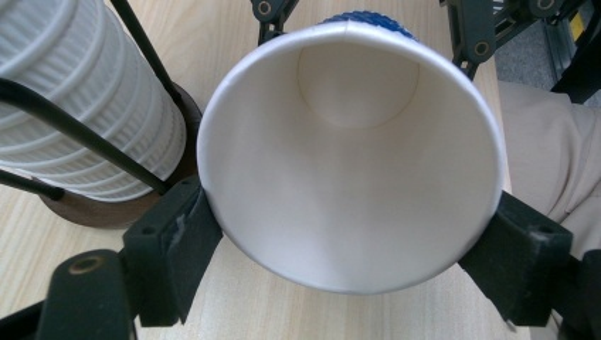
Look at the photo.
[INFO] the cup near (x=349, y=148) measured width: 7.4 cm.
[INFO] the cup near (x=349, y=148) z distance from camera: 13.3 cm.
